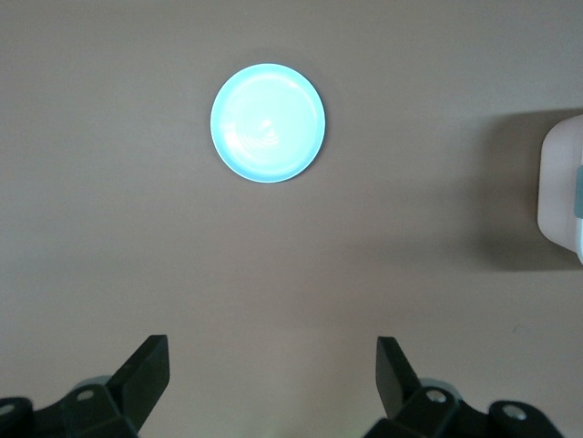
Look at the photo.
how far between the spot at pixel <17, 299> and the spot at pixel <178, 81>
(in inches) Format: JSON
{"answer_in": 20.5}
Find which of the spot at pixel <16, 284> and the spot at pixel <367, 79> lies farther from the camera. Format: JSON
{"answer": "spot at pixel <16, 284>"}
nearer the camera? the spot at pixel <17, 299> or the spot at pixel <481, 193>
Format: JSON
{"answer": "spot at pixel <481, 193>"}
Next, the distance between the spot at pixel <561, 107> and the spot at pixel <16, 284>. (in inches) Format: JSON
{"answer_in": 39.3}
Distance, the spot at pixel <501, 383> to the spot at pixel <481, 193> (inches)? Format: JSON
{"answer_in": 13.6}
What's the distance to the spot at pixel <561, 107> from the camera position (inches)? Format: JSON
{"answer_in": 21.3}
